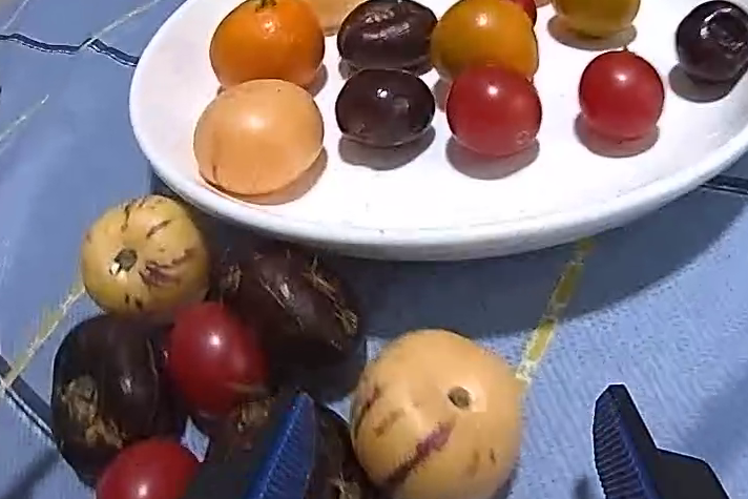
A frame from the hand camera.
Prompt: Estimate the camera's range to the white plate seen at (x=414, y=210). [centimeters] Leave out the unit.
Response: 20.1

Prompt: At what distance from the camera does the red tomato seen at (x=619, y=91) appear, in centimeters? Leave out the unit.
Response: 19.7

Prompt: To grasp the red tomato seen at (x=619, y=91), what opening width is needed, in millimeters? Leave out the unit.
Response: 27

